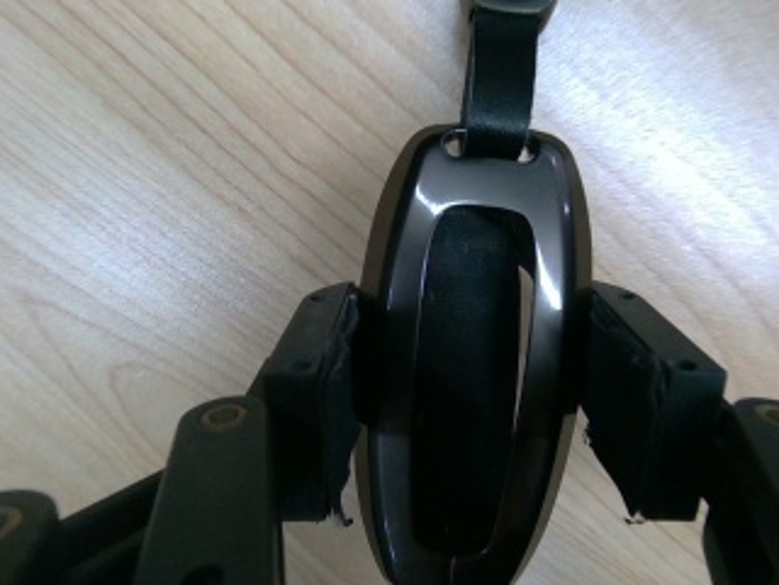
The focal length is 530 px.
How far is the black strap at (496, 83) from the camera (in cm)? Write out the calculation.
Actual size ≈ 1.0 cm
Endpoints: (467, 80), (533, 88)
Size in pixels = √((533 − 467)² + (88 − 80)²) = 66 px
Distance from the camera = focal length × actual size ÷ size in pixels = 530 × 1.0 ÷ 66 = 8.0 cm
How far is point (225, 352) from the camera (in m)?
0.140
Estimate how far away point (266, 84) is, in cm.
12.5
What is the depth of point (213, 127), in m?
0.128
